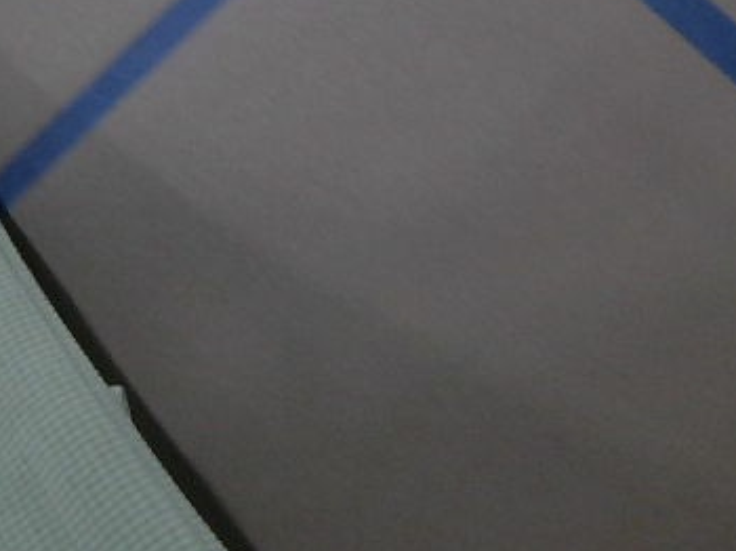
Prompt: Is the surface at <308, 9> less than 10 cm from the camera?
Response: no

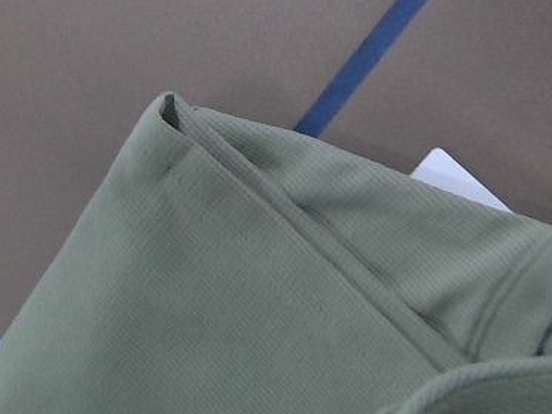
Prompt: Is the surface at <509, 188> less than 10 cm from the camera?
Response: no

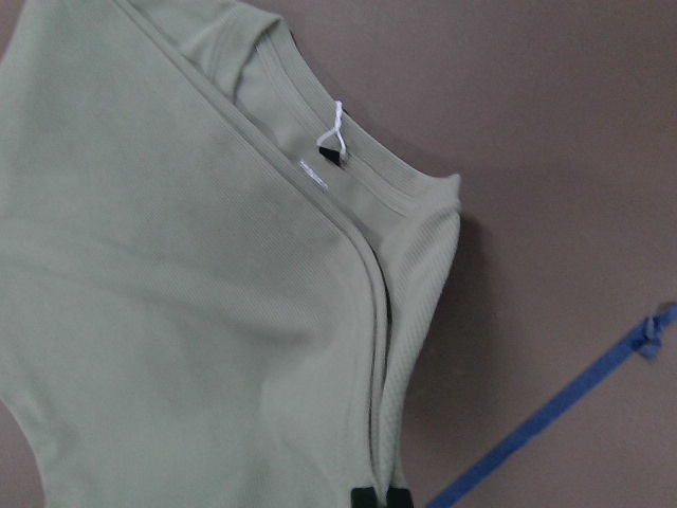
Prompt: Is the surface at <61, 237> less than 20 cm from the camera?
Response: no

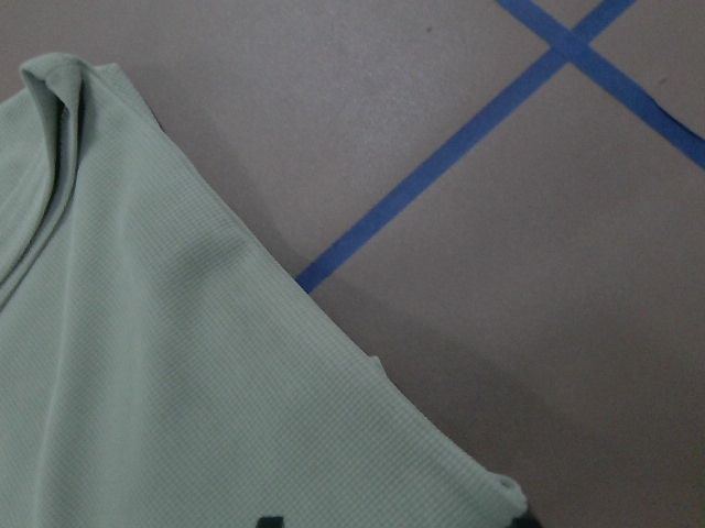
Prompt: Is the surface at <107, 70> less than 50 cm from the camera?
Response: yes

